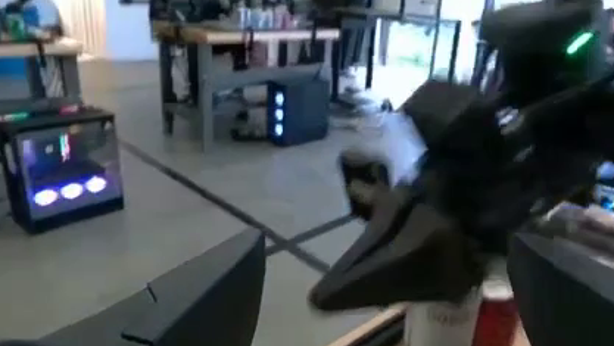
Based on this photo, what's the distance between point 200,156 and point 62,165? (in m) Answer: 1.103 m
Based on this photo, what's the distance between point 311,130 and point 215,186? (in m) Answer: 1.093 m
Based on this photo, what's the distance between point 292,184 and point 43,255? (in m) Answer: 1.377 m
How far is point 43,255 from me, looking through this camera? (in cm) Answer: 216.2 cm
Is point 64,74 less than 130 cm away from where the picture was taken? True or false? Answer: false
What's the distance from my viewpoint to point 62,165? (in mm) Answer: 2361 mm
